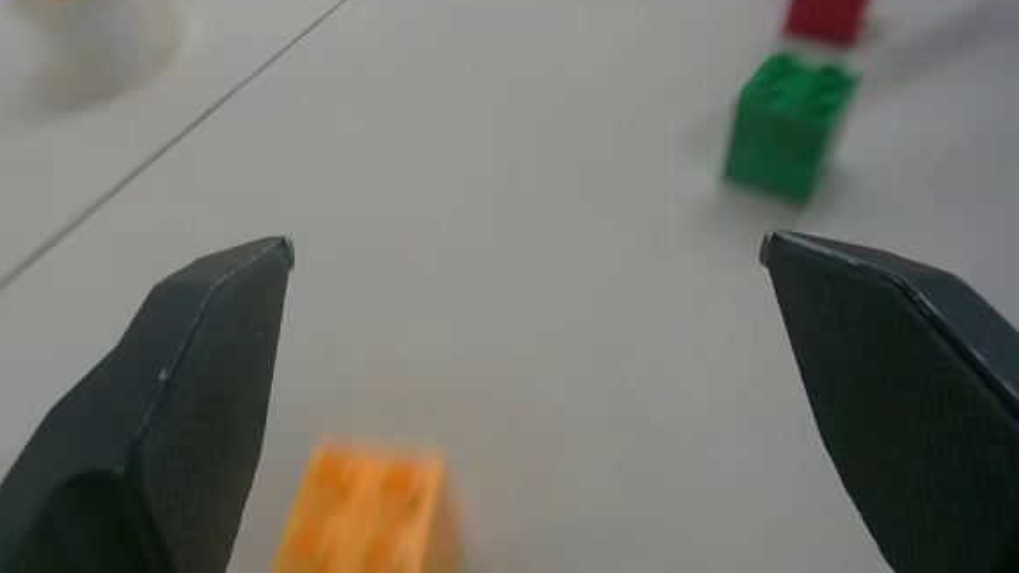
need width of the small green studded plastic cube
In centimeters, please. Answer in a sentence.
=> From the image, the width of the small green studded plastic cube is estimated at 3.2 cm.
